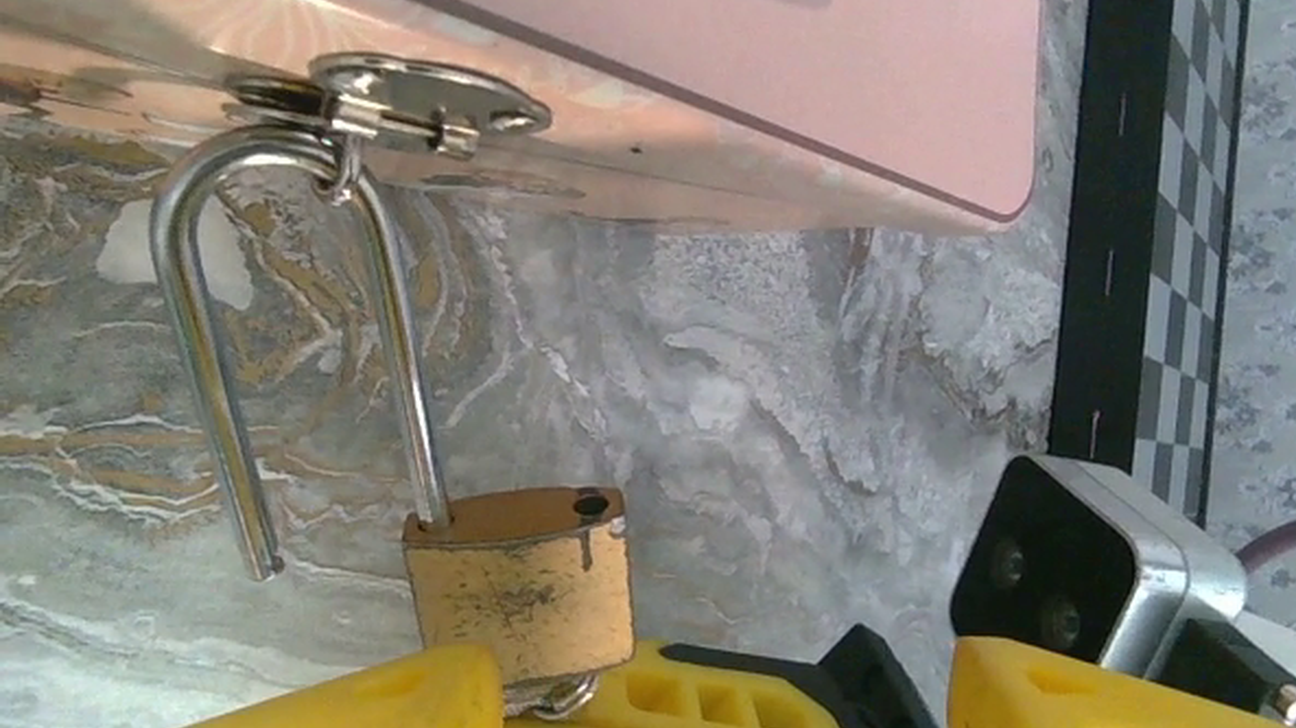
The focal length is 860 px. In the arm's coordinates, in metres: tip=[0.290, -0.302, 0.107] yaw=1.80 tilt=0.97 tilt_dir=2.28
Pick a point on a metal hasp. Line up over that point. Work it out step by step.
Metal hasp: at (405, 90)
Going straight down, the gripper lands at: (515, 619)
Offset right in the picture ≈ -0.028 m
Offset up in the picture ≈ 0.061 m
Picture right, in the arm's axes = (cos(yaw), sin(yaw)) = (cos(1.80), sin(1.80)) = (-0.227, 0.974)
Picture up, in the arm's axes = (-sin(yaw), cos(yaw)) = (-0.974, -0.227)
Move = offset right × picture right + offset up × picture up = -0.028 × (-0.227, 0.974) + 0.061 × (-0.974, -0.227) = (-0.053, -0.041) m
Goal = tip + move = (0.290, -0.302) + (-0.053, -0.041) = (0.237, -0.343) m
Length of the move = √((-0.053)² + (-0.041)²) = 0.067 m
Lined up before moving (within 0.02 m)? 0.067 ≥ 0.02, so no
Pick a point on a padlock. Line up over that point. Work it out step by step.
Padlock: at (519, 582)
Going straight down, the gripper lands at: (515, 619)
Offset right in the picture ≈ 0.000 m
Offset up in the picture ≈ 0.005 m
Picture right, in the arm's axes = (cos(yaw), sin(yaw)) = (cos(1.80), sin(1.80)) = (-0.227, 0.974)
Picture up, in the arm's axes = (-sin(yaw), cos(yaw)) = (-0.974, -0.227)
Move = offset right × picture right + offset up × picture up = 0.000 × (-0.227, 0.974) + 0.005 × (-0.974, -0.227) = (-0.005, -0.001) m
Goal = tip + move = (0.290, -0.302) + (-0.005, -0.001) = (0.285, -0.303) m
Length of the move = √((-0.005)² + (-0.001)²) = 0.005 m
Lined up before moving (within 0.02 m)? 0.005 < 0.02, so yes
